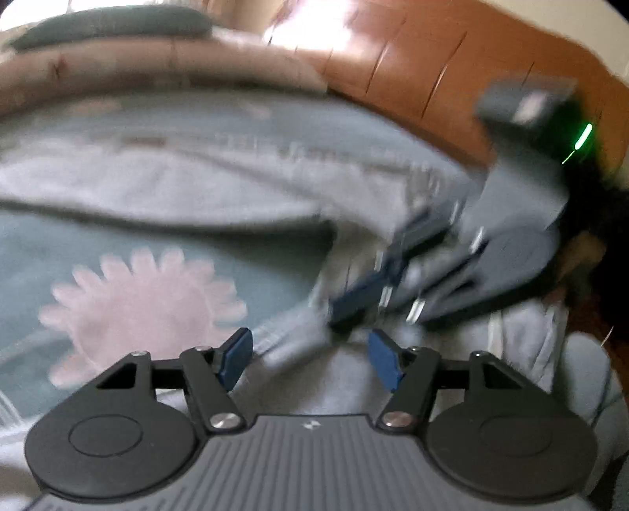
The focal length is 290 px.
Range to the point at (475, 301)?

11.6cm

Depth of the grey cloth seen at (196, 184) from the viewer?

29.3cm

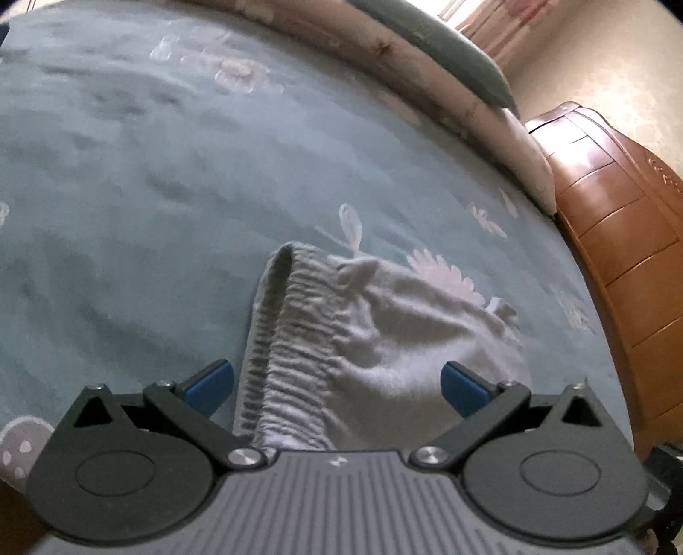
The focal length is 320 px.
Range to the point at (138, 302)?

17.1cm

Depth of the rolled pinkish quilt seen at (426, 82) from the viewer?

74.9cm

